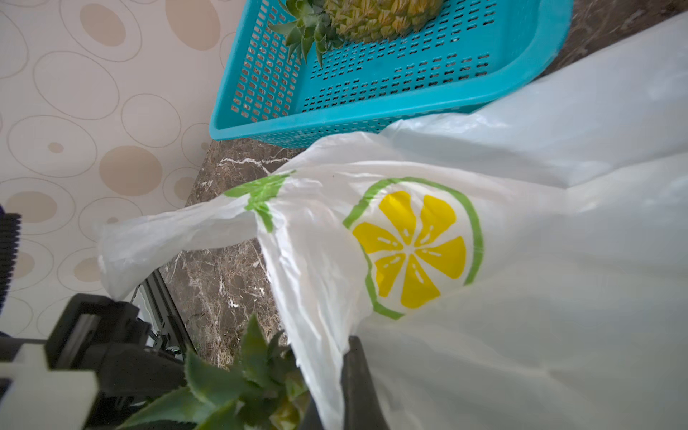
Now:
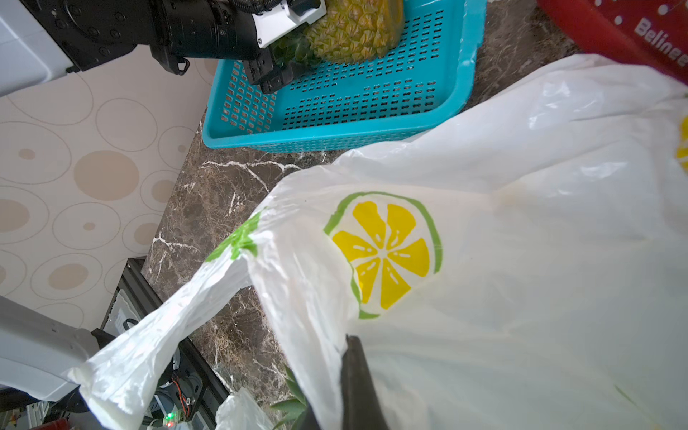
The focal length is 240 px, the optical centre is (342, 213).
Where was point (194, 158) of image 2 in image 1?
[214, 155]
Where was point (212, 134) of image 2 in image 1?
[219, 125]
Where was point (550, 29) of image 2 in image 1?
out of view
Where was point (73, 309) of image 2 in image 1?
hidden
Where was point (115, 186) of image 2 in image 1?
[138, 182]
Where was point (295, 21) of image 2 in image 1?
out of view
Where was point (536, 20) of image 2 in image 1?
out of view
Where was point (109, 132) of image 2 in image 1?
[133, 127]
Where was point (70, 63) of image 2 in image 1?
moved
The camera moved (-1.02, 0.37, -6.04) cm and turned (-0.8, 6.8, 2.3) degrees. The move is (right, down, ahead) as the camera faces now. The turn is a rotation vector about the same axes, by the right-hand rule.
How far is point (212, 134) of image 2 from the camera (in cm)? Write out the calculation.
Same point in image 1: (219, 125)
Lens distortion: small
Without the rotation = (219, 125) rotated by (0.8, -6.8, -2.3) degrees = (176, 121)
Parallax in x = 176 - 212 = -36 px
Pixels from centre = 176 - 342 = -166 px
Depth = (focal length · move right - pixels from centre · move ahead) / parallax = (240 · (-1.02) - (-166) · (-6.04)) / (-36) = (-244.8 - 1002.64) / (-36) = -1247.44 / (-36) = 34.7 cm
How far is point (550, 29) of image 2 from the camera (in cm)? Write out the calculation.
Same point in image 1: out of view, so can't triangulate
Estimated depth ≈ 25.9 cm
